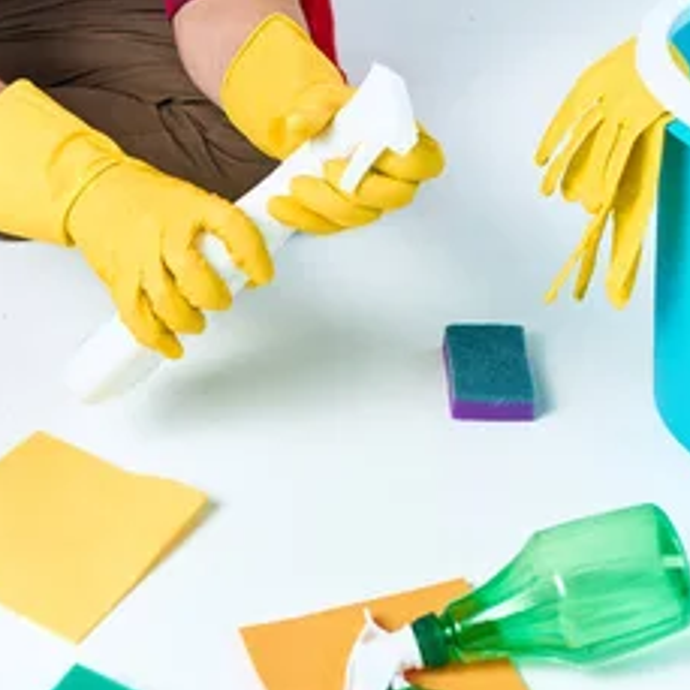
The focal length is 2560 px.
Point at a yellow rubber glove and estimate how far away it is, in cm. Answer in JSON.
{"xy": [106, 215], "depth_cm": 151.1}
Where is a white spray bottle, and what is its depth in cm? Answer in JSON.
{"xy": [341, 137], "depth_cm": 151.1}
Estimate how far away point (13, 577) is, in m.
1.516
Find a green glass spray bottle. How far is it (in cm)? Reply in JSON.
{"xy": [534, 613], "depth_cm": 145.1}
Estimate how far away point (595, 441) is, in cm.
163.9
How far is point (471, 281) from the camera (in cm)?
178.4
